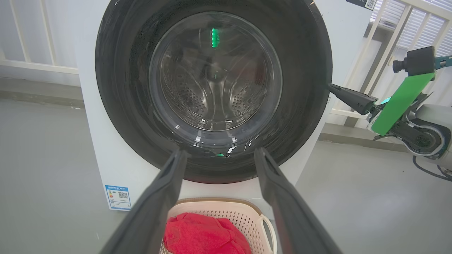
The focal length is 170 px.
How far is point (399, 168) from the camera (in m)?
1.268
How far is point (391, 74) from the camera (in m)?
1.270
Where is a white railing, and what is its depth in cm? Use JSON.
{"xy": [63, 68], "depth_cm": 112.1}
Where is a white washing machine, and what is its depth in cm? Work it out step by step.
Pixel: (198, 91)
Opposite edges: (86, 108), (330, 108)
Apparent size = 330 - 86 = 244 px
Actual size: about 58.0 cm
Depth = focal length * actual size / apparent size = 170 * 58.0 / 244 = 40.4 cm
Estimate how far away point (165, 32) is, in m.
0.334
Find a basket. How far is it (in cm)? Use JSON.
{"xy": [237, 210], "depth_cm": 55.0}
